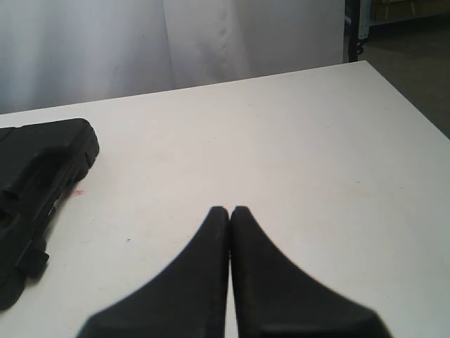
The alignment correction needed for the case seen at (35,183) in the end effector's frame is 22 cm to the left and 10 cm down.
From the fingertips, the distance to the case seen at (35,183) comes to 38 cm.
